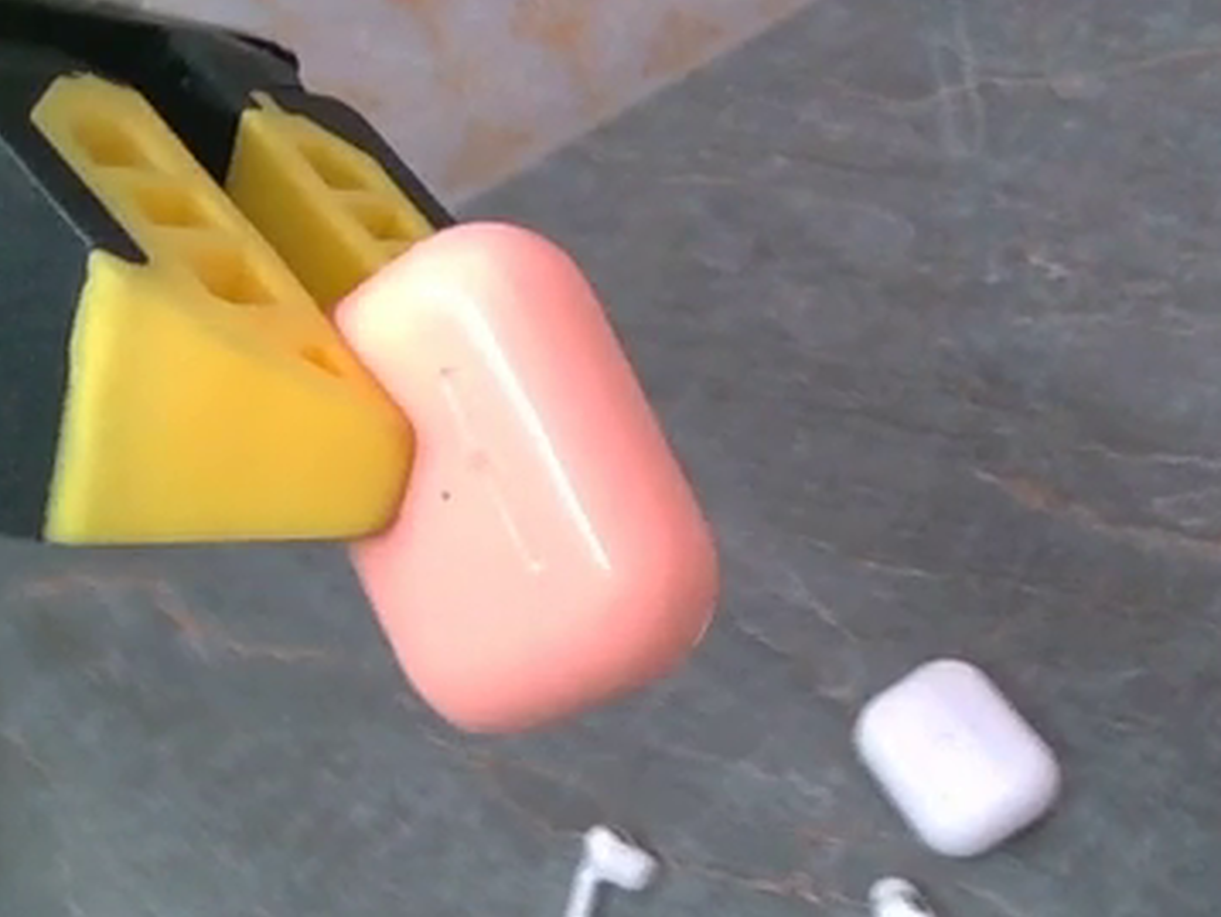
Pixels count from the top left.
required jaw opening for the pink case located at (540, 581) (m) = 0.040
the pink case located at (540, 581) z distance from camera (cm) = 15.3
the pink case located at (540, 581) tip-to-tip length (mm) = 57
